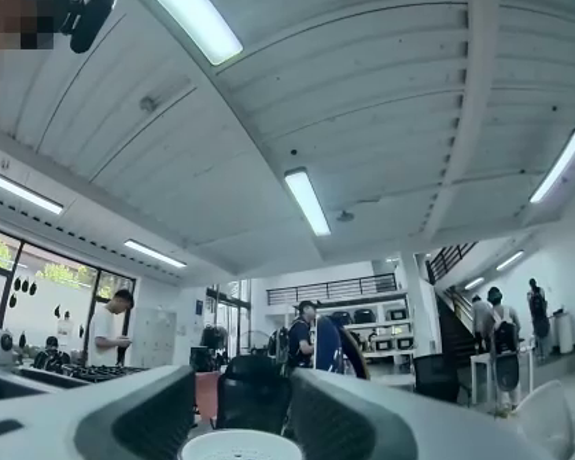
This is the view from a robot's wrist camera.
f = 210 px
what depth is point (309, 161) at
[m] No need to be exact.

2.06 metres

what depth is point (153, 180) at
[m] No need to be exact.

1.94 metres

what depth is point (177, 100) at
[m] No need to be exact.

1.33 metres

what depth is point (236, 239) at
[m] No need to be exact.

3.20 metres

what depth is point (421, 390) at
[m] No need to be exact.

1.57 metres

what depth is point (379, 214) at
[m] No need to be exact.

2.92 metres

